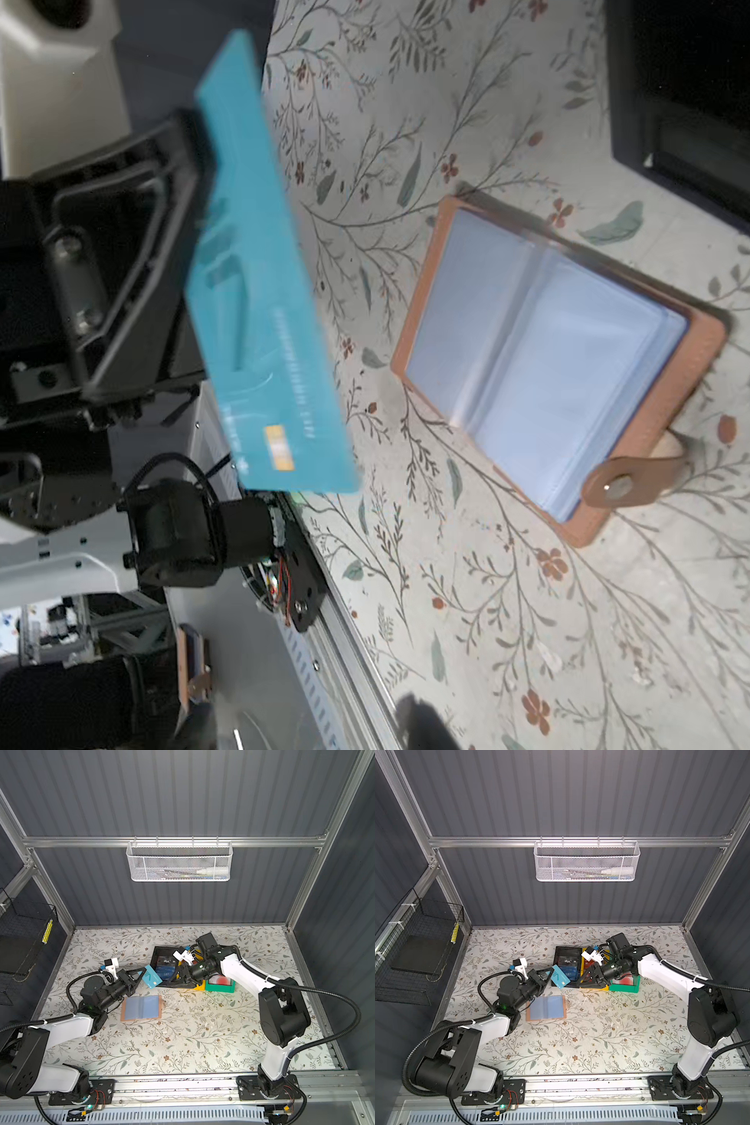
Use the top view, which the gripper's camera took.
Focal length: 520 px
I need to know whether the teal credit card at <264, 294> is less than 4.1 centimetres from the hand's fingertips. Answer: No
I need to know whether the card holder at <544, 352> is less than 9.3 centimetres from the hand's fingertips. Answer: No
